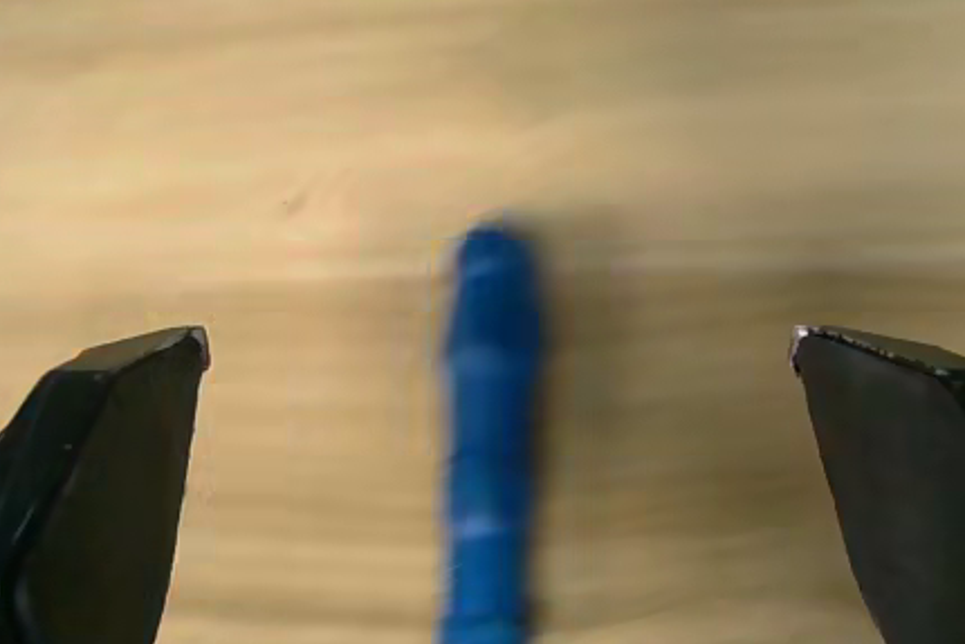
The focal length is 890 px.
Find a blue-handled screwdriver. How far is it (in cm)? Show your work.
Location: (492, 456)
Edge pixels: (444, 496), (536, 499)
Size in pixels = √((536 − 444)² + (499 − 496)²) = 92 px
True size ≈ 1.9 cm
Depth = focal length × true size ÷ size in pixels = 890 × 1.9 ÷ 92 = 18.4 cm
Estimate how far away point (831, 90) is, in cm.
20.5
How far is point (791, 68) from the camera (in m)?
0.21
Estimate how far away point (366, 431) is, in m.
0.19
